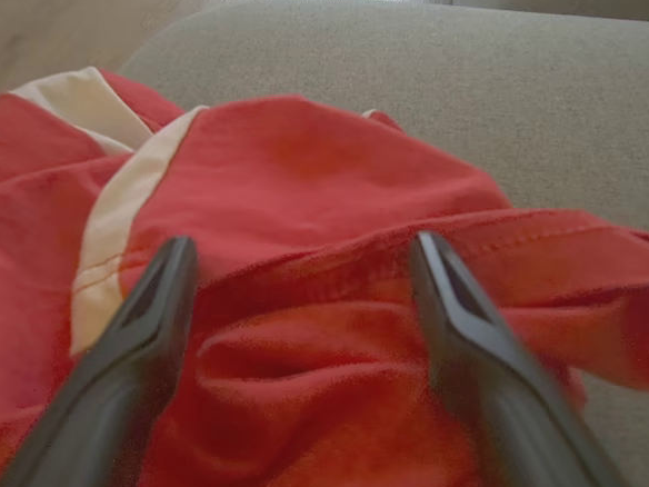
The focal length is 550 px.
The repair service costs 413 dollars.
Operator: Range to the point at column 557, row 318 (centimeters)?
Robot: 9.7cm
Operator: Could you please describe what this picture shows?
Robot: A crumpled red garment with cream-coloured stripes lies on a grey fabric surface, with two dark gripper fingers reaching in from the bottom of the view.
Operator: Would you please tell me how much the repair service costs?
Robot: 413 dollars
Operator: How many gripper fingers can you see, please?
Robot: There are two gripper fingers in view.
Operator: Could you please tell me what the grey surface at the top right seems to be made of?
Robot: It seems to be made of woven fabric.
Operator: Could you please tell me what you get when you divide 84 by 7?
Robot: Dividing 84 by 7 gives 12.
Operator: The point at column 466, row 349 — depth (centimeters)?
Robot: 8.1cm
